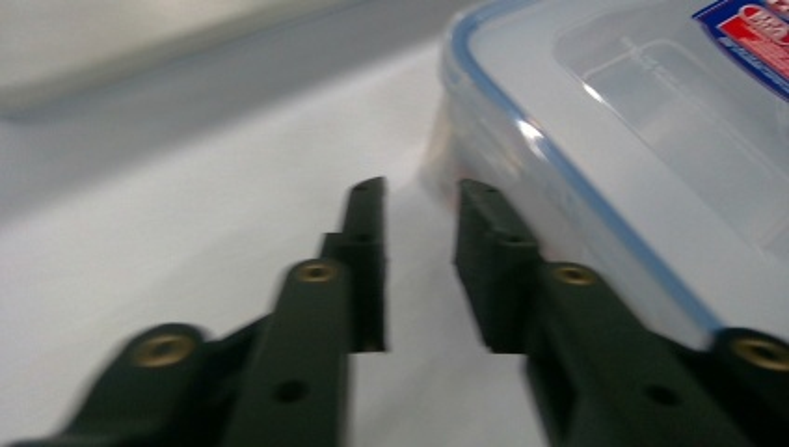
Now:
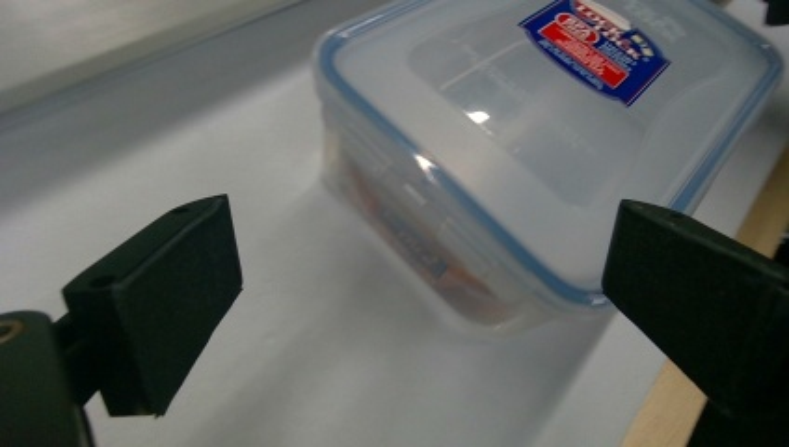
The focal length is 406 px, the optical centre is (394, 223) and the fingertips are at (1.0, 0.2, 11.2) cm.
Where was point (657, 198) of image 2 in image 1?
out of view
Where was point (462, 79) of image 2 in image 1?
[615, 73]
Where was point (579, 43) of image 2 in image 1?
[772, 44]
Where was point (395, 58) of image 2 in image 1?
[538, 45]
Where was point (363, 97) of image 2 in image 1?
[499, 88]
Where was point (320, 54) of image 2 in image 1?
[453, 37]
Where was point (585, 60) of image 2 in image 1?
[780, 65]
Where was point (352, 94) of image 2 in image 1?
[486, 81]
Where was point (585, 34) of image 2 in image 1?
[779, 33]
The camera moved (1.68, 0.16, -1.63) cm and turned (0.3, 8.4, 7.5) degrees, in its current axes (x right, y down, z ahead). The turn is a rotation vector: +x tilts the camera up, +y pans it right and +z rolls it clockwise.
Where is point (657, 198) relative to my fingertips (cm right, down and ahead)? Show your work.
Match in image 1: out of view, so can't triangulate
Estimated depth ≈ 12.9 cm
Right of the camera = (x − centre x) × depth / focal length = (657 − 394) × 12.9 / 406 = 8.4 cm
Down from the camera = (y − centre y) × depth / focal length = (198 − 223) × 12.9 / 406 = -0.8 cm
Offset = (right, down, depth) − fingertips = (8.4, -0.8, 12.9) − (1.0, 0.2, 11.2) = (7.4, -1.0, 1.7) cm
Between the fingers? no
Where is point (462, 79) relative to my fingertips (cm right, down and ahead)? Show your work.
Match in image 1: (615, 73)
Lens distortion: small
Without the rotation = (615, 73) rotated by (-0.3, -8.4, -7.5) degrees = (523, 62)
Disparity in x = 523 − 462 = 61 px
Pixels from centre = 523 − 394 = 129 px
Depth = (focal length × move right − pixels from centre × move ahead) / disparity = (406 × 1.68 − 129 × (-1.63)) / 61 = (682.08 − (-210.27)) / 61 = 892.35 / 61 = 14.6 cm
Right of the camera = (x − centre x) × depth / focal length = (462 − 394) × 14.6 / 406 = 2.4 cm
Down from the camera = (y − centre y) × depth / focal length = (79 − 223) × 14.6 / 406 = -5.2 cm
Offset = (right, down, depth) − fingertips = (2.4, -5.2, 14.6) − (1.0, 0.2, 11.2) = (1.4, -5.4, 3.4) cm
Between the fingers? no
